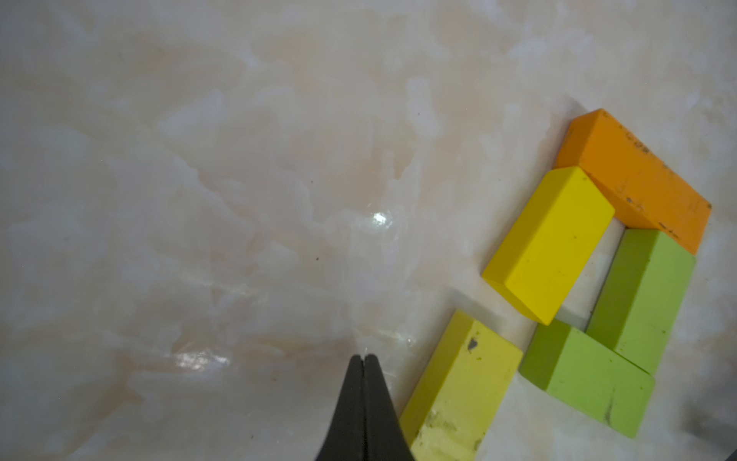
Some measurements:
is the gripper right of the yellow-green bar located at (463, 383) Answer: no
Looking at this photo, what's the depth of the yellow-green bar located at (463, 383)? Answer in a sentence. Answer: Seen from the camera, the yellow-green bar located at (463, 383) lies at a depth of 4 inches.
